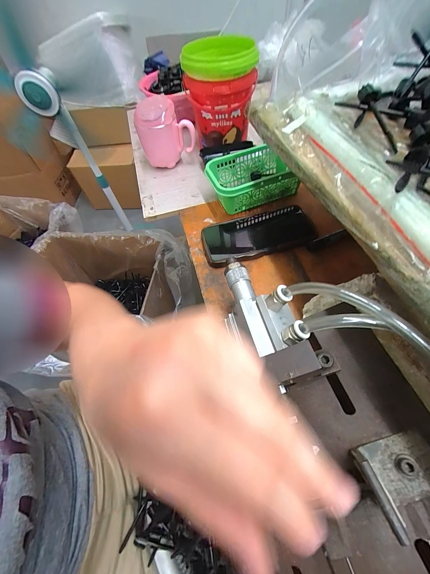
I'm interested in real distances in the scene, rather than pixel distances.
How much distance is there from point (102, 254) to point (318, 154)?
0.802 m

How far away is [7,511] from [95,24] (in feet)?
5.197

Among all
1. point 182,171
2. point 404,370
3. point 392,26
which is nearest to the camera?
point 404,370

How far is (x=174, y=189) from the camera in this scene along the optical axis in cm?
44.9

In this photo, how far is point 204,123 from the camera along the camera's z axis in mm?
451

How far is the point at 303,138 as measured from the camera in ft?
0.762

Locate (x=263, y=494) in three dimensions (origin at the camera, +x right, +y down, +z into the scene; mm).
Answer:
(16, 69, 73)

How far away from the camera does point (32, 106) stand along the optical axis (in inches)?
28.51

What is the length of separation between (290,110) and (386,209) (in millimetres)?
178

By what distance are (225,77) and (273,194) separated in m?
0.203

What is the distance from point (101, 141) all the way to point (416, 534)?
68.79 inches

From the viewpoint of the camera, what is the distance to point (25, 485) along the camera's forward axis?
0.179 metres

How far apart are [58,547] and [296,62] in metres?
0.761

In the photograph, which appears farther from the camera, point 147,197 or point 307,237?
point 147,197

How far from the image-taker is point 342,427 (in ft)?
0.577

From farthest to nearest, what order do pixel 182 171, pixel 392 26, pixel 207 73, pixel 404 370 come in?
pixel 182 171 > pixel 207 73 > pixel 392 26 > pixel 404 370

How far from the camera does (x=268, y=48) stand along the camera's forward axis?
655 mm

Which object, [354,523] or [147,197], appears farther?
[147,197]

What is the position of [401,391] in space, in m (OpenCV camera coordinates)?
(0.146, 0.081, 0.169)

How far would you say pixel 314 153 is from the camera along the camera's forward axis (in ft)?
0.708

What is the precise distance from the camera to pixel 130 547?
28.6 centimetres

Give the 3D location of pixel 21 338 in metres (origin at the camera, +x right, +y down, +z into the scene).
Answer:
(-0.203, 0.054, 0.241)

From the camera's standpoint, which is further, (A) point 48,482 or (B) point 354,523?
(A) point 48,482
